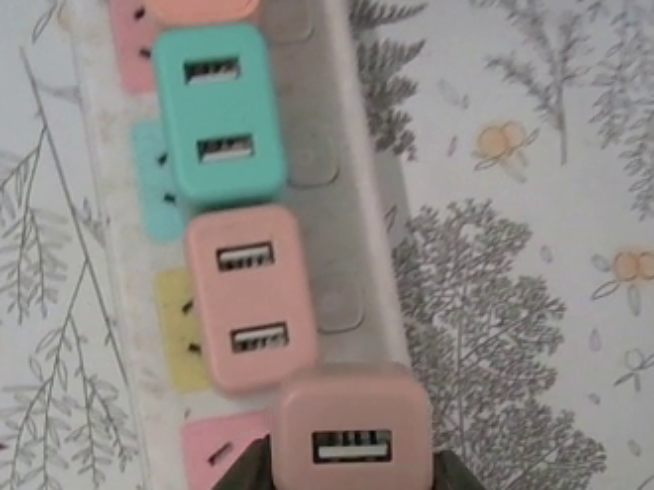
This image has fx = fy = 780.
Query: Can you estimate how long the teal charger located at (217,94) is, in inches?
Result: About 1.6 inches, I think.
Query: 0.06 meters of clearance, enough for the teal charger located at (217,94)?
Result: Yes
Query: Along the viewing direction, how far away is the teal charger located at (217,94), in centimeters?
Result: Depth: 17.2 centimeters.
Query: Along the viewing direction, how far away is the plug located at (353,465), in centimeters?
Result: The camera is 12.2 centimeters from the plug located at (353,465).
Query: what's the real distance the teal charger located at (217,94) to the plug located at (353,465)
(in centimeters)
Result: It's about 9.6 centimeters.
